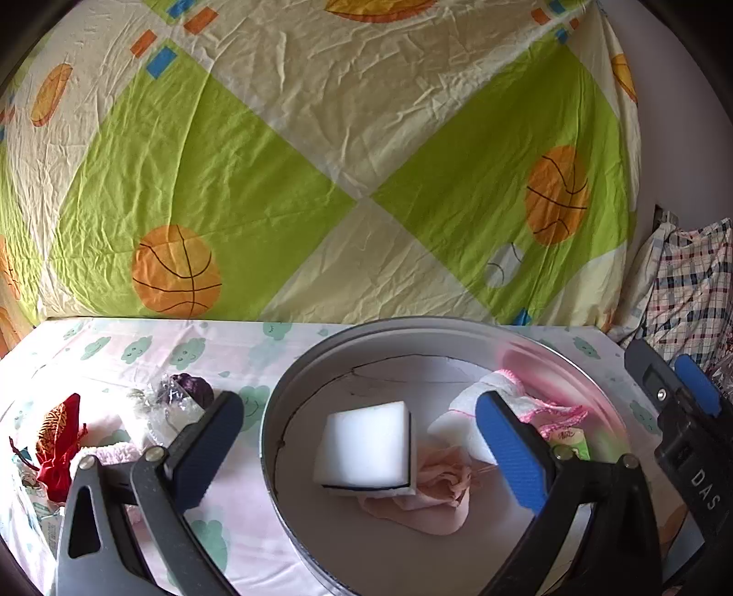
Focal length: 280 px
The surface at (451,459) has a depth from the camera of seventeen centimetres.
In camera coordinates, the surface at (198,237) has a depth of twenty-nine centimetres.
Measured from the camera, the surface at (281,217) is thirty centimetres away.
